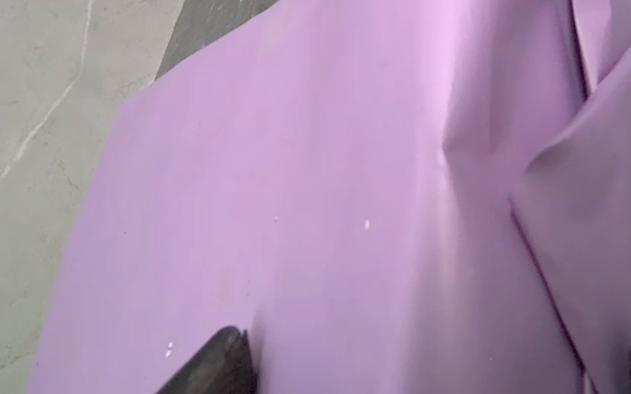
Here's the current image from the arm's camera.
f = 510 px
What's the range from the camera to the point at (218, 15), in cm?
45.9 centimetres.
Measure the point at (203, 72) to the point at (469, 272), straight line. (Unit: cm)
13.5 centimetres.
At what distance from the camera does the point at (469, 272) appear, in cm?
6.6 centimetres.
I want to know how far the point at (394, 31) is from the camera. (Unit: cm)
8.2 centimetres.
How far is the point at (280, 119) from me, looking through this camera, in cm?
12.6 centimetres.
